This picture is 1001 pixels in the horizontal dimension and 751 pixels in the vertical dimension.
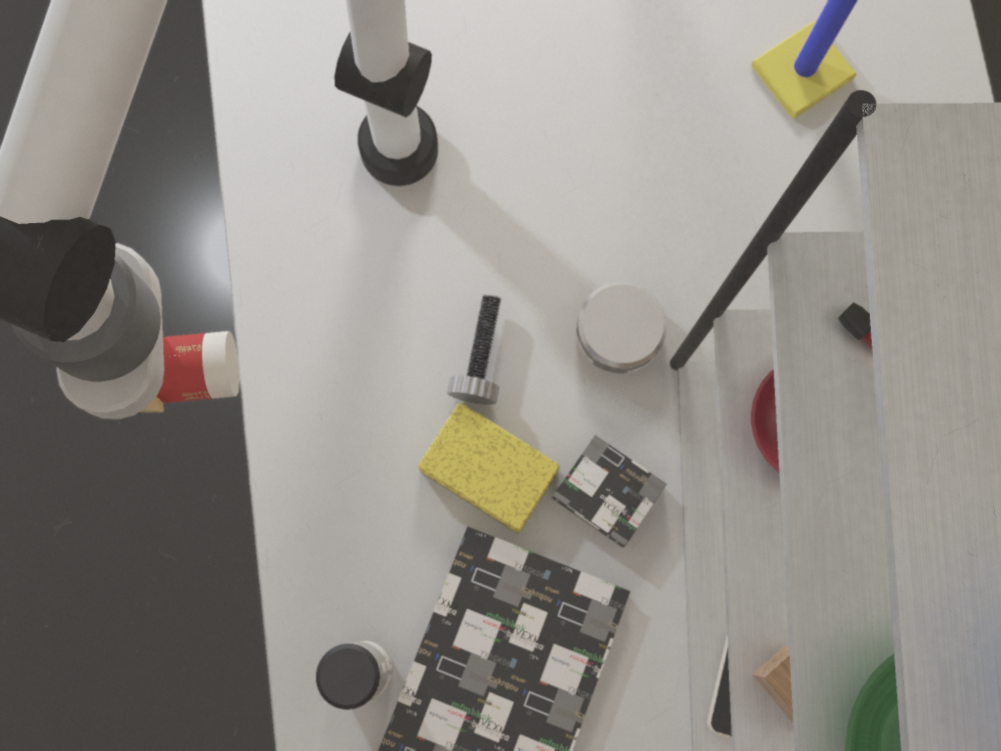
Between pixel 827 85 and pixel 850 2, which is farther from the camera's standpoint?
pixel 827 85

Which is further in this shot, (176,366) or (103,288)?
(176,366)

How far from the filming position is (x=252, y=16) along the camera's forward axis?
1.244 m

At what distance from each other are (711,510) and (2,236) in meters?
0.751

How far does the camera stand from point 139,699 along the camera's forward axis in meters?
1.868

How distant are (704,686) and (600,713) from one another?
0.098m

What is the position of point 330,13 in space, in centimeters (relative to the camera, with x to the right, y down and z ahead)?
(-17.5, -37.5, 124.5)

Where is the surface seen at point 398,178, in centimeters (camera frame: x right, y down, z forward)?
(-10.0, -19.4, 118.3)

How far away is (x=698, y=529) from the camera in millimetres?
1131

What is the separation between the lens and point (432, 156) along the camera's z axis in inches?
46.60

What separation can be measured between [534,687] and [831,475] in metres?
0.451

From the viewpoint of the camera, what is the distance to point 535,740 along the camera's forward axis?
1.087m

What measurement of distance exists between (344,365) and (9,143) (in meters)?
0.635

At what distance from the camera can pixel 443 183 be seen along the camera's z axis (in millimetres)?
1209

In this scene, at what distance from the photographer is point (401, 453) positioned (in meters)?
1.154

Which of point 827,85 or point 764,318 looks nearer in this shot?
point 764,318

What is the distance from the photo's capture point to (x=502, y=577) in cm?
111.6

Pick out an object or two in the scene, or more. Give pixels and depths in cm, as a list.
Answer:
- sponge [489, 467]: 111.9 cm
- plug [857, 323]: 75.1 cm
